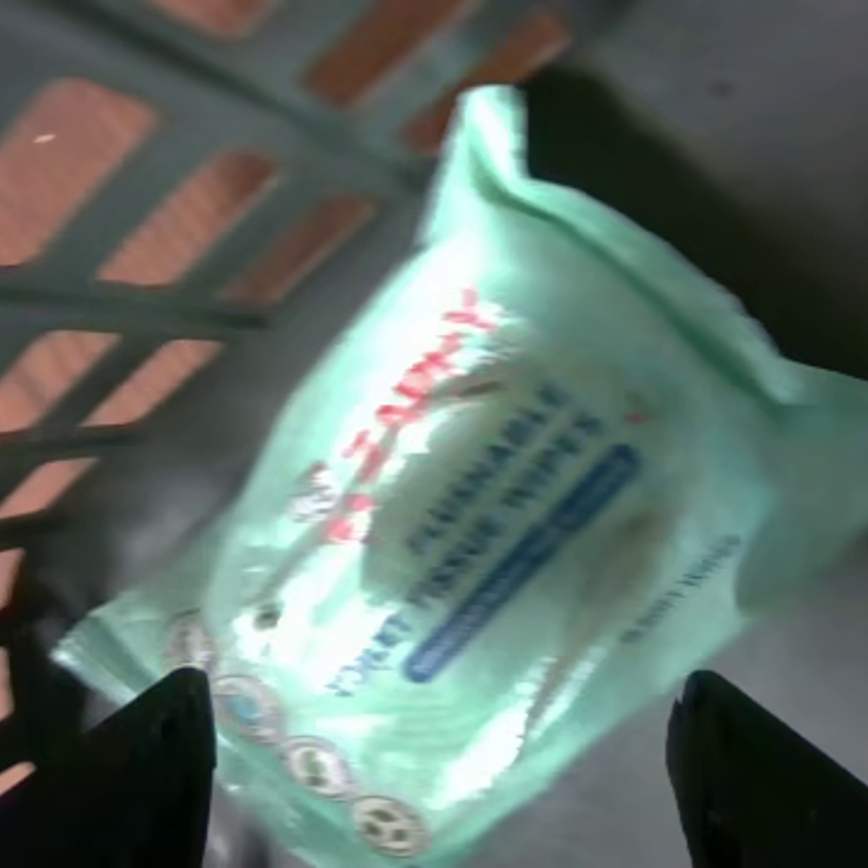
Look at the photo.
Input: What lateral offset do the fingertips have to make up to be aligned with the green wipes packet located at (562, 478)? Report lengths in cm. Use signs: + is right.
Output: 2
